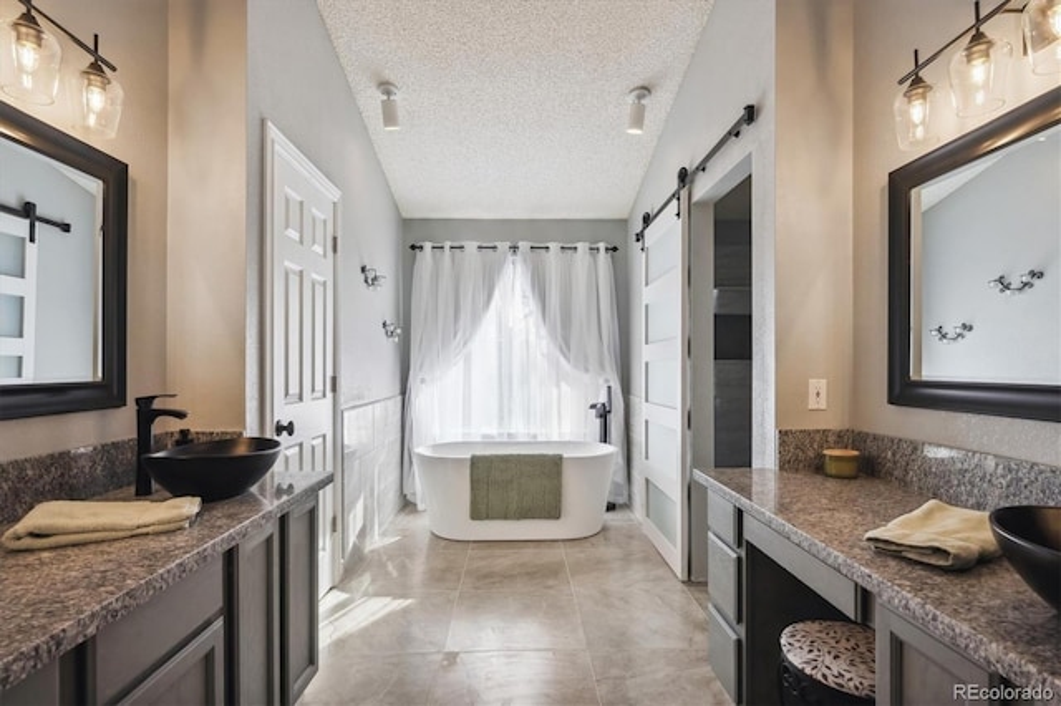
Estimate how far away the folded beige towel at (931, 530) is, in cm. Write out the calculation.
Edges: (880, 526), (999, 555)
Actual size ≈ 25.7 cm
Apparent size = √((999 − 880)² + (555 − 526)²) = 122 px
Focal length ≈ 530 px
Distance = focal length × actual size / apparent size = 530 × 25.7 / 122 = 111.6 cm
